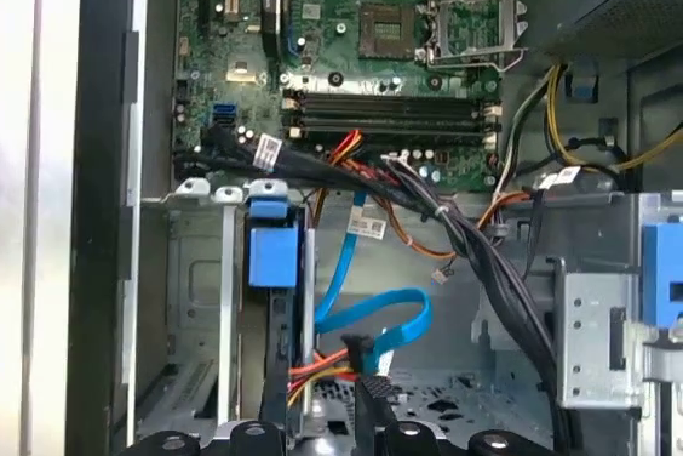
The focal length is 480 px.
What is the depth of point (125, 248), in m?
0.205
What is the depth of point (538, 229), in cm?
28.8
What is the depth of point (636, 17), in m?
0.275
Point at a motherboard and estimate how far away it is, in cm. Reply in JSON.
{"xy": [326, 26], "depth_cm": 36.5}
